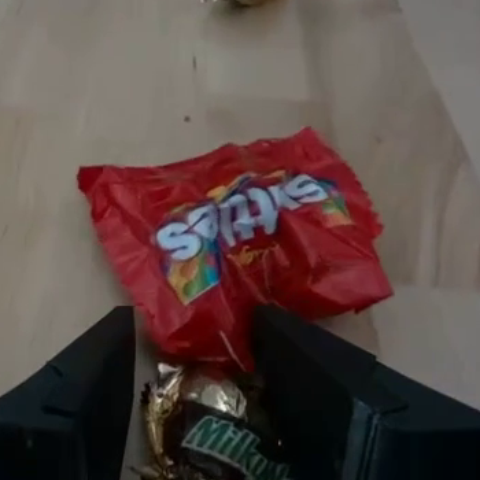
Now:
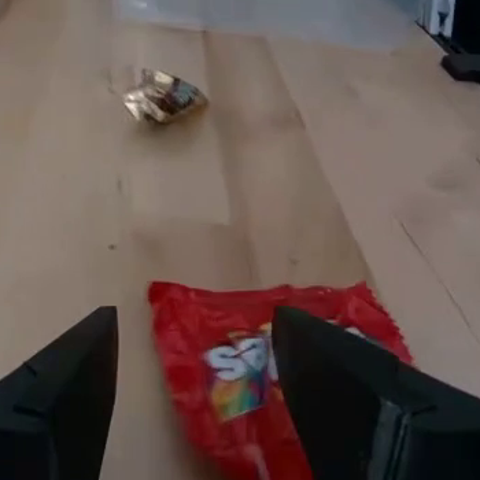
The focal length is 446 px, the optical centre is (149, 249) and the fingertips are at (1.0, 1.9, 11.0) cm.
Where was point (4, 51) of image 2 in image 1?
out of view
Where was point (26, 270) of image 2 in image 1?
[103, 137]
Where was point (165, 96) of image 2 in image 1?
out of view
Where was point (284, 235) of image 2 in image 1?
[368, 114]
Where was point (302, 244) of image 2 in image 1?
[387, 124]
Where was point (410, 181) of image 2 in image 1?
out of view
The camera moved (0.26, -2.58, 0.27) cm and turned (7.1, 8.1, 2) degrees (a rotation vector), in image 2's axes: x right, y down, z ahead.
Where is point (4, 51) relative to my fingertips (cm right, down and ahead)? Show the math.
Match in image 1: out of view, so can't triangulate
Estimated depth ≈ 25.1 cm
Right of the camera ≈ -8.2 cm
Down from the camera ≈ -11.3 cm
From the fingertips = (right, down, depth) − fingertips = (-8.2, -11.3, 25.1) − (1.0, 1.9, 11.0) = (-9.2, -13.2, 14.1) cm
Would the fingertips close on that exact spot? no
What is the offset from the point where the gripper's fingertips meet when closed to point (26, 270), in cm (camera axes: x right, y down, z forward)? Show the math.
Match in image 1: (103, 137)
Lens distortion: small
With the camera's turn undone = (103, 137) rotated by (-7.1, -8.1, -2) degrees = (37, 195)
Disparity in y = 195 − 270 = -75 px
Pixels from centre = 195 − 249 = -54 px
Depth = (focal length × move down − pixels from centre × move ahead) / disparity = (446 × (-2.58) − (-54) × 0.27) / (-75) = (-1150.68 − (-14.58)) / (-75) = -1136.1 / (-75) = 15.1 cm
Right of the camera = (x − centre x) × depth / focal length = (26 − 149) × 15.1 / 446 = -4.2 cm
Down from the camera = (y − centre y) × depth / focal length = (270 − 249) × 15.1 / 446 = 0.7 cm
From the fingertips = (right, down, depth) − fingertips = (-4.2, 0.7, 15.1) − (1.0, 1.9, 11.0) = (-5.2, -1.2, 4.1) cm
Would the fingertips close on that exact spot? no
